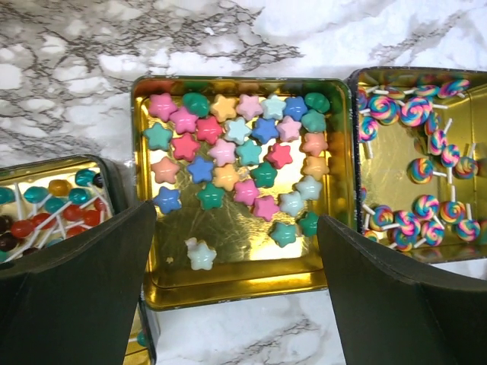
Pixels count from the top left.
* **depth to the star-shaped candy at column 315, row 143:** 10.8 inches
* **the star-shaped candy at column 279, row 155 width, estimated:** 0.8 inches
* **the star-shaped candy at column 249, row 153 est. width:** 0.8 inches
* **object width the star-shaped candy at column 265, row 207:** 0.8 inches
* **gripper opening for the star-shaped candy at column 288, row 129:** 0.9 inches
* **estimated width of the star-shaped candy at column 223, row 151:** 0.9 inches
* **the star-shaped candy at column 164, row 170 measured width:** 0.9 inches
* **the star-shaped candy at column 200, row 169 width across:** 0.8 inches
